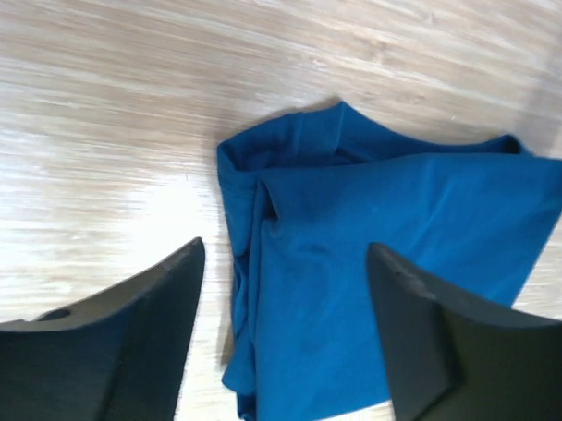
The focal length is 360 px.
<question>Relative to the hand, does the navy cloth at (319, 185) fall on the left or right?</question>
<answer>Right</answer>
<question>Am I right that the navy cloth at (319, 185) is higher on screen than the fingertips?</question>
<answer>Yes</answer>
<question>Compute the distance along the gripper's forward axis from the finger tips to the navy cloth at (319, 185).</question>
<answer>About 4.3 centimeters</answer>
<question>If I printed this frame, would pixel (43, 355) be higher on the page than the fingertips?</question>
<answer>No</answer>
